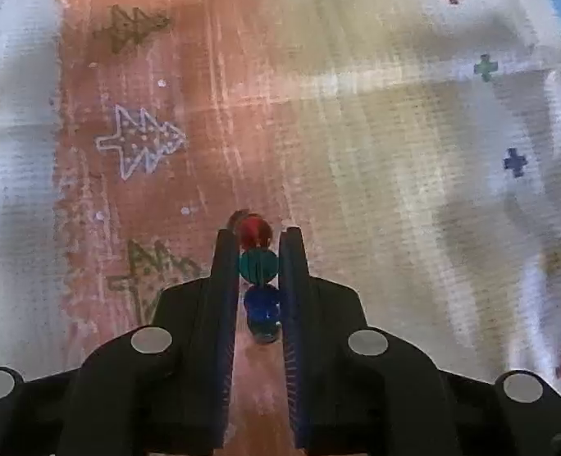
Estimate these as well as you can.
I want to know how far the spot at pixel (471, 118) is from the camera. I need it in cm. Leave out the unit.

25.4

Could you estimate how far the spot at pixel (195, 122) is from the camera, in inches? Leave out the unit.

9.3

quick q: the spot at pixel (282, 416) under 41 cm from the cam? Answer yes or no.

Yes

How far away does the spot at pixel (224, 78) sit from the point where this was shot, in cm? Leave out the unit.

24.4

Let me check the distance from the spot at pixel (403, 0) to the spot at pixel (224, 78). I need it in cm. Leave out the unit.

12.0

